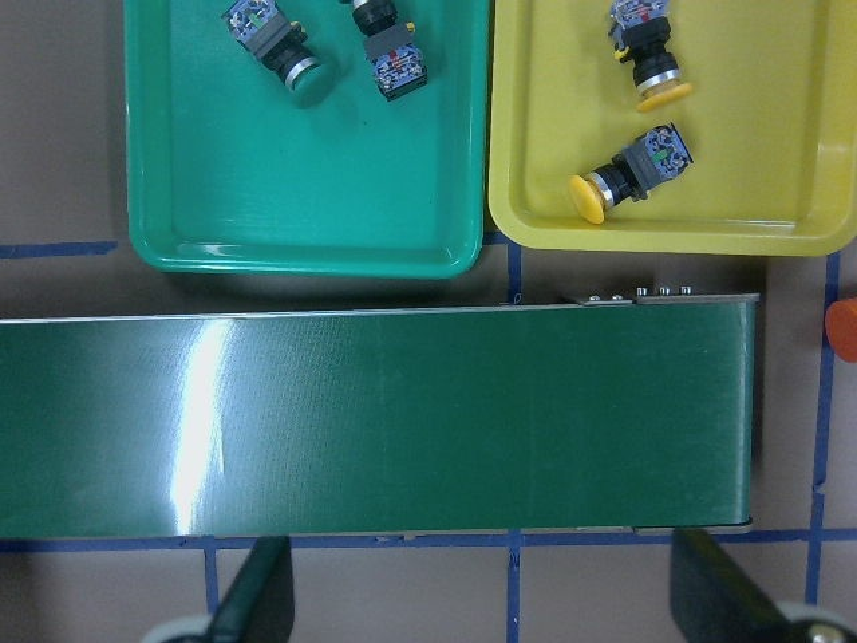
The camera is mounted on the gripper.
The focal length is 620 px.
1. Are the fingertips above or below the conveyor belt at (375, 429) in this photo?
Below.
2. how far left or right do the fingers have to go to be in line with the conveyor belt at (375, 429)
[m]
0.049 metres to the left.
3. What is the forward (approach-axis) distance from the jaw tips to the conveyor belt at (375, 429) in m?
0.248 metres.
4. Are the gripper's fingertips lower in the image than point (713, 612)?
No.
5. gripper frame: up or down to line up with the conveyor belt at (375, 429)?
Down.
